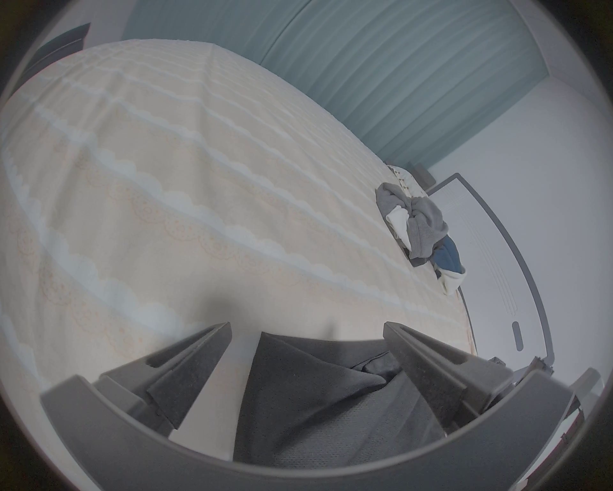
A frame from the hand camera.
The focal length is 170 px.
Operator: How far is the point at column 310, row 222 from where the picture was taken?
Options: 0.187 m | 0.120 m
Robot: 0.187 m
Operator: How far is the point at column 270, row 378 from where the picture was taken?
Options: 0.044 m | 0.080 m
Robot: 0.080 m
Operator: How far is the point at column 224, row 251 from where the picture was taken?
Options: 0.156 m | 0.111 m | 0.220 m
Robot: 0.111 m
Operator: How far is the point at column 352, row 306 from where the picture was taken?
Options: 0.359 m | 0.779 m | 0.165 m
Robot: 0.165 m
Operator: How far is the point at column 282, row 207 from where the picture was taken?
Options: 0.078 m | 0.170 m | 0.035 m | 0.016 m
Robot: 0.170 m
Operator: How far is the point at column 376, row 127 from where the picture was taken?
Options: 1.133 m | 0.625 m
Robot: 1.133 m
